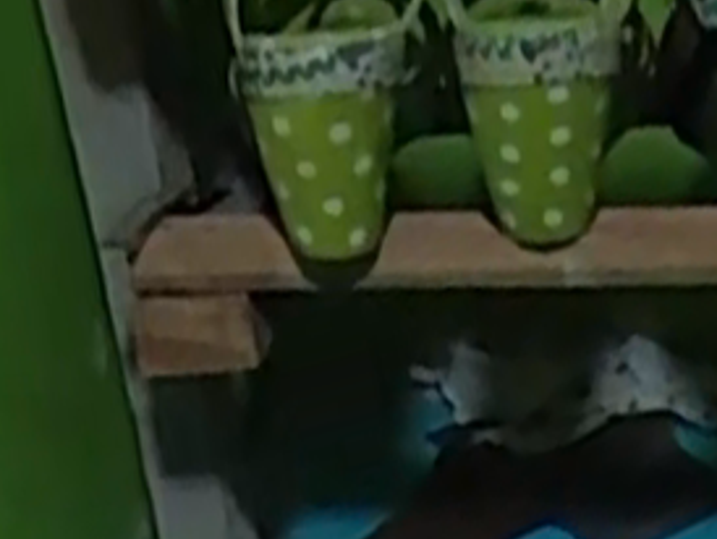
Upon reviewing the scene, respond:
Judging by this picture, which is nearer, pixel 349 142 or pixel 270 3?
pixel 349 142

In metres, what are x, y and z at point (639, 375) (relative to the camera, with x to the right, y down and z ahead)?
(0.158, 0.060, 1.052)

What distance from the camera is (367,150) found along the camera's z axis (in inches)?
27.42

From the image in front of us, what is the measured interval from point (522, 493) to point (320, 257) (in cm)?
29.8

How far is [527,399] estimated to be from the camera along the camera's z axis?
1.110 metres

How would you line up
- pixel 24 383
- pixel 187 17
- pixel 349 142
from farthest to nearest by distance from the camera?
pixel 24 383, pixel 187 17, pixel 349 142

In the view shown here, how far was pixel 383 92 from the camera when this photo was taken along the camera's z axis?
691 millimetres

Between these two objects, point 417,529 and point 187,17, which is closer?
point 187,17

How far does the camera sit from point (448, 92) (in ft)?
2.713

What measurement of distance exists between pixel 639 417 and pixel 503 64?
1.348 ft

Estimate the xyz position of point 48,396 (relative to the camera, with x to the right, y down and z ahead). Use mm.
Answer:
(-148, 61, 921)

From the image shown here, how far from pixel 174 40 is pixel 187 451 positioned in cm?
32.3

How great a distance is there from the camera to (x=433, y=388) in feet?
3.530

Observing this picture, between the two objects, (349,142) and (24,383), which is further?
(24,383)

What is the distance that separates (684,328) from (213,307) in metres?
0.405

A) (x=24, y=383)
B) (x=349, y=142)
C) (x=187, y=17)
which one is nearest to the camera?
(x=349, y=142)

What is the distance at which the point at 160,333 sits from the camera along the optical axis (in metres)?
0.761

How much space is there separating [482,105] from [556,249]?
65mm

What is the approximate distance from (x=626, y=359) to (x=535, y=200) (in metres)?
0.377

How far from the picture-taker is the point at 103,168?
2.873 feet

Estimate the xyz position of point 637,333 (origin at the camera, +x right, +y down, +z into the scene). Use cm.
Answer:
(15.9, 3.6, 106.5)

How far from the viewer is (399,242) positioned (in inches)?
28.77

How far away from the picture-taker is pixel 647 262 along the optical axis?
727 millimetres
